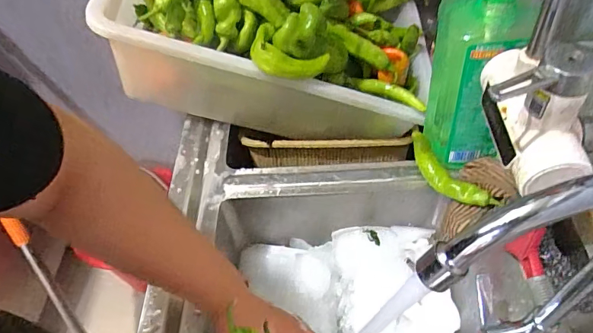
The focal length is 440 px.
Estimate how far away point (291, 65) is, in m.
0.54
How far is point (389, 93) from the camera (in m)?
0.62
